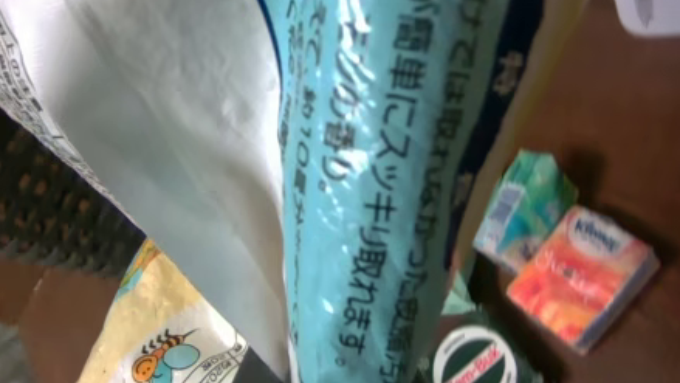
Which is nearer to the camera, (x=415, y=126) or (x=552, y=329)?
(x=415, y=126)

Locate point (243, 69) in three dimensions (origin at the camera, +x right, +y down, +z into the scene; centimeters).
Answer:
(-1.6, -2.1, 8.3)

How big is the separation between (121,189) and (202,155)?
0.017 metres

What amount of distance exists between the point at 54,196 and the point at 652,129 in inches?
21.65

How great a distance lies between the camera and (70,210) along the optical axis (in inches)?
21.37

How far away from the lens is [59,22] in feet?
0.268

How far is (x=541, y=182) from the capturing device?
0.327 m

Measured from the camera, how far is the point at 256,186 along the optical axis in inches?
3.36

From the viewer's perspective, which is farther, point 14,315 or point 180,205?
point 14,315

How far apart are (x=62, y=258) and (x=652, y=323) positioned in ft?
1.846

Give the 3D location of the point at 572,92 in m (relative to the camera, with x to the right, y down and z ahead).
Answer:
(0.180, -0.077, 0.396)

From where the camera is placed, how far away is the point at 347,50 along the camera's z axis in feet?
0.171

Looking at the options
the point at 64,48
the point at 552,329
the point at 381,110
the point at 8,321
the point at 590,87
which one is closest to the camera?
the point at 381,110

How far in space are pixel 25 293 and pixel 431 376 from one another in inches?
33.24

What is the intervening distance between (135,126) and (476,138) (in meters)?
0.060

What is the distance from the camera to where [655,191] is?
32.9 centimetres

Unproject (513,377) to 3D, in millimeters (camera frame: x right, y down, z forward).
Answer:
(104, 111, 312)

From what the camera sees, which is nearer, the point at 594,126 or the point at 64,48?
the point at 64,48

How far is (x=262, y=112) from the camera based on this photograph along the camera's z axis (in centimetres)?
8.3

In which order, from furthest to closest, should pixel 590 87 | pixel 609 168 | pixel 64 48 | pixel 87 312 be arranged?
pixel 87 312
pixel 590 87
pixel 609 168
pixel 64 48

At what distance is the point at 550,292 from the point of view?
314 millimetres

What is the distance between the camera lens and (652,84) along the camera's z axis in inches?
14.15

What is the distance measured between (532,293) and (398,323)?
286 mm
